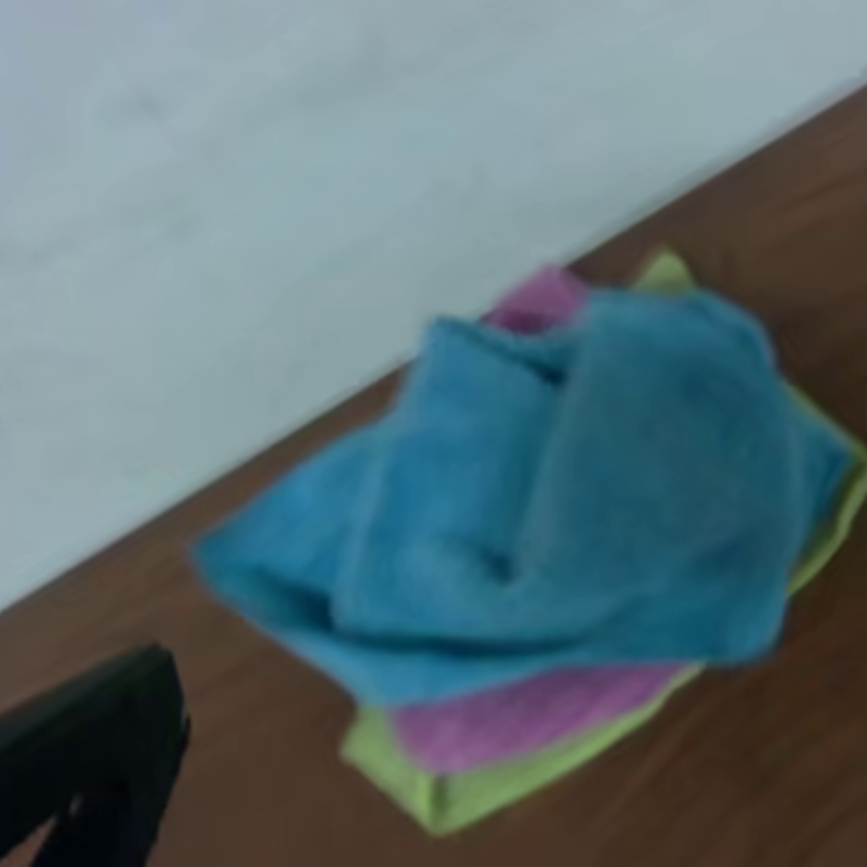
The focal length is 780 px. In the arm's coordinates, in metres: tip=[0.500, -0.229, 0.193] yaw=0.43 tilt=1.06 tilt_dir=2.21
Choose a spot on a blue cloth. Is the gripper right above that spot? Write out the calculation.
Blue cloth: pixel (559, 521)
Going straight down, the gripper lands at: (761, 865)
Offset right in the image ≈ -0.041 m
Offset up in the image ≈ 0.093 m
Image right, in the arm's axes = (cos(yaw), sin(yaw)) = (cos(0.43), sin(0.43)) = (0.909, 0.417)
Image up, in the arm's axes = (-sin(yaw), cos(yaw)) = (-0.417, 0.909)
Move = offset right × image right + offset up × image up = -0.041 × (0.909, 0.417) + 0.093 × (-0.417, 0.909) = (-0.076, 0.067) m
New position = tip + move = (0.500, -0.229) + (-0.076, 0.067) = (0.424, -0.162) m
Distance to move = √((-0.076)² + 0.067²) = 0.101 m
Lined up (within 0.02 m)? 0.101 ≥ 0.02, so no
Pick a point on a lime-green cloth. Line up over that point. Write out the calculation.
Lime-green cloth: pixel (446, 798)
Going straight down, the gripper lands at: (761, 865)
Offset right in the image ≈ -0.108 m
Offset up in the image ≈ 0.024 m
Image right, in the arm's axes = (cos(yaw), sin(yaw)) = (cos(0.43), sin(0.43)) = (0.909, 0.417)
Image up, in the arm's axes = (-sin(yaw), cos(yaw)) = (-0.417, 0.909)
Move = offset right × image right + offset up × image up = -0.108 × (0.909, 0.417) + 0.024 × (-0.417, 0.909) = (-0.108, -0.023) m
New position = tip + move = (0.500, -0.229) + (-0.108, -0.023) = (0.392, -0.252) m
Distance to move = √((-0.108)² + (-0.023)²) = 0.110 m
Lined up to begin with (within 0.02 m)? 0.110 ≥ 0.02, so no
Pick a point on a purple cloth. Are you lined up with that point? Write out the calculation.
Purple cloth: pixel (463, 733)
Going straight down, the gripper lands at: (761, 865)
Offset right in the image ≈ -0.091 m
Offset up in the image ≈ 0.041 m
Image right, in the arm's axes = (cos(yaw), sin(yaw)) = (cos(0.43), sin(0.43)) = (0.909, 0.417)
Image up, in the arm's axes = (-sin(yaw), cos(yaw)) = (-0.417, 0.909)
Move = offset right × image right + offset up × image up = -0.091 × (0.909, 0.417) + 0.041 × (-0.417, 0.909) = (-0.100, -0.001) m
New position = tip + move = (0.500, -0.229) + (-0.100, -0.001) = (0.400, -0.230) m
Distance to move = √((-0.100)² + (-0.001)²) = 0.100 m
Lined up (within 0.02 m)? 0.100 ≥ 0.02, so no
